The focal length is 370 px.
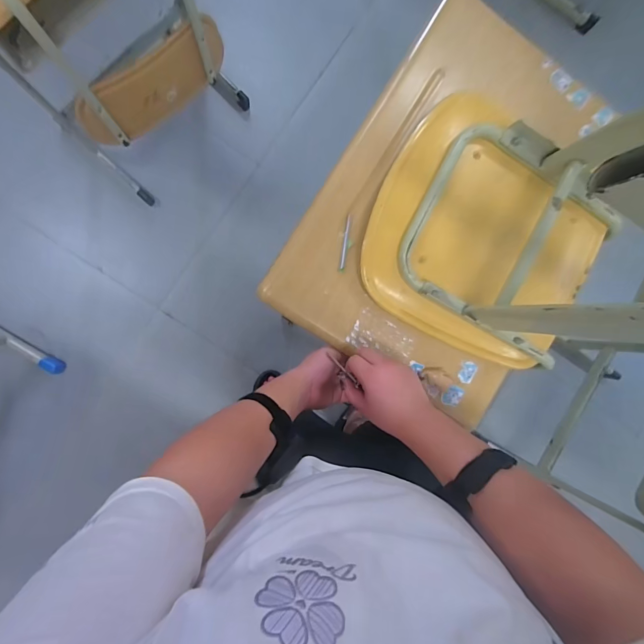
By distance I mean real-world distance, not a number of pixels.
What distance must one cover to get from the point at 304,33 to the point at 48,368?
58.89 inches

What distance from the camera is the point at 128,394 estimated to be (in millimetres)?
1301

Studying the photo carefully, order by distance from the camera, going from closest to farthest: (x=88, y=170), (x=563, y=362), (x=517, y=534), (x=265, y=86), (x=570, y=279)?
1. (x=517, y=534)
2. (x=570, y=279)
3. (x=88, y=170)
4. (x=265, y=86)
5. (x=563, y=362)

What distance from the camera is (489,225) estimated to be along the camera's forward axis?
58.5 cm

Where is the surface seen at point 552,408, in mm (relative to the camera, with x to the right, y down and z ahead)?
(967, 363, 1578)

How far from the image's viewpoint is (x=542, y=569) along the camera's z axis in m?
0.309

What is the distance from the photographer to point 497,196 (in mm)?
581

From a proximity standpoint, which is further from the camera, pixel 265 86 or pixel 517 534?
pixel 265 86

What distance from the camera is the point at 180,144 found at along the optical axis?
4.156ft

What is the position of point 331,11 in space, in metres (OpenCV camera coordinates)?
(0.033, -1.166, 1.421)

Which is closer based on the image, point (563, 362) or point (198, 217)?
point (198, 217)

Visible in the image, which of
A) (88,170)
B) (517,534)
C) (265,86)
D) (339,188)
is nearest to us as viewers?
(517,534)

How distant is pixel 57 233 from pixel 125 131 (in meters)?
0.637

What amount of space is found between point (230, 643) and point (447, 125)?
2.036ft

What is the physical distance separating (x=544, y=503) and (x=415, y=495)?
11.3cm

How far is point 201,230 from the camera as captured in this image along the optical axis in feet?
4.184

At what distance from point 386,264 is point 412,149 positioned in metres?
0.173

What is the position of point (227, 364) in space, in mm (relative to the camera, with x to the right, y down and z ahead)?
(-337, 150, 1316)

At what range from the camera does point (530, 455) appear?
153.7 centimetres

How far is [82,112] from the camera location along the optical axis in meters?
0.728

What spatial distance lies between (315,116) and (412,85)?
2.933ft

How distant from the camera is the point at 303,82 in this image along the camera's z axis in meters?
1.396

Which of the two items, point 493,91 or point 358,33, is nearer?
point 493,91
